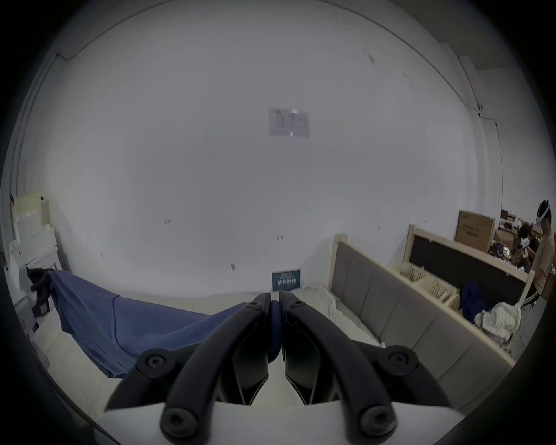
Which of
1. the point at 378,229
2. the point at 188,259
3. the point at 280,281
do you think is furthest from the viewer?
the point at 378,229

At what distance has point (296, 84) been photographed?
705mm

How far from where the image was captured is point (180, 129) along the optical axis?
631mm

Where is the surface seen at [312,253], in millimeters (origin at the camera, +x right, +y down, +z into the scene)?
(206, 181, 970)

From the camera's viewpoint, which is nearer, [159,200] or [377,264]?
[377,264]

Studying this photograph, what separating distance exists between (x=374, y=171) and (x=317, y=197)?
484 mm

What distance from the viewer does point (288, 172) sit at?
0.82 metres

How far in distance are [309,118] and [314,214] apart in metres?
0.54

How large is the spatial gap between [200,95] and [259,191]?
0.60m

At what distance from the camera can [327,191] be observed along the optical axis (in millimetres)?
903

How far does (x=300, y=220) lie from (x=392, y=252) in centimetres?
94.6

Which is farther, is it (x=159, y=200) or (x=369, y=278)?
(x=159, y=200)

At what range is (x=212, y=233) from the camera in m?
0.80

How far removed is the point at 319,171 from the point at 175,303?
109.2cm

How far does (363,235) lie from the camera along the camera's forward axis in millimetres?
1047

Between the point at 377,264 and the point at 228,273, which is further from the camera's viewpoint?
the point at 228,273

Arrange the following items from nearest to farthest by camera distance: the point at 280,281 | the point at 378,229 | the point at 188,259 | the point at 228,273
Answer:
the point at 188,259 → the point at 228,273 → the point at 280,281 → the point at 378,229

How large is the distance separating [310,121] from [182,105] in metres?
0.69

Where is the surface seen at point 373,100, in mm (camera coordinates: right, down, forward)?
(686, -877, 830)

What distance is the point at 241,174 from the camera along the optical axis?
2.517ft

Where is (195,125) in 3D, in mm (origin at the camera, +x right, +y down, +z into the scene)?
(-400, -473, 648)

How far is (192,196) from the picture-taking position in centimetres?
72.8

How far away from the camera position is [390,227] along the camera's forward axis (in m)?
1.11
